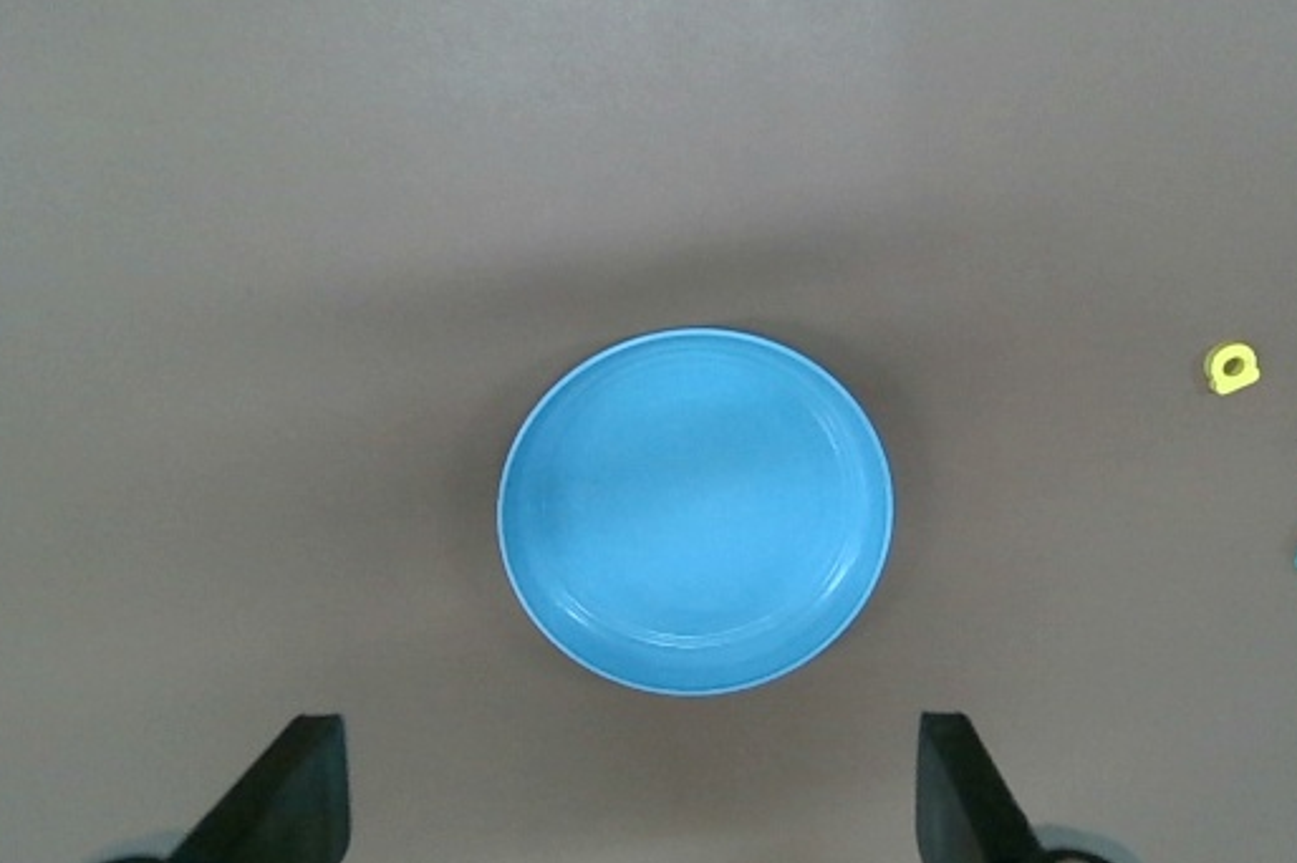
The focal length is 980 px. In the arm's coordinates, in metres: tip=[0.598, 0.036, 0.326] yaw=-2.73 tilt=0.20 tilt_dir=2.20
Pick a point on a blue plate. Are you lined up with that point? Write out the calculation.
Blue plate: pixel (697, 488)
Spot straight below the gripper: (643, 302)
Offset right in the image ≈ 0.025 m
Offset up in the image ≈ -0.098 m
Image right, in the arm's axes = (cos(yaw), sin(yaw)) = (cos(-2.73), sin(-2.73)) = (-0.916, -0.400)
Image up, in the arm's axes = (-sin(yaw), cos(yaw)) = (0.400, -0.916)
Move = offset right × image right + offset up × image up = 0.025 × (-0.916, -0.400) + (-0.098) × (0.400, -0.916) = (-0.062, 0.080) m
Target = tip + move = (0.598, 0.036) + (-0.062, 0.080) = (0.536, 0.116) m
Distance to move = √((-0.062)² + 0.080²) = 0.101 m
Lined up (within 0.02 m)? 0.101 ≥ 0.02, so no
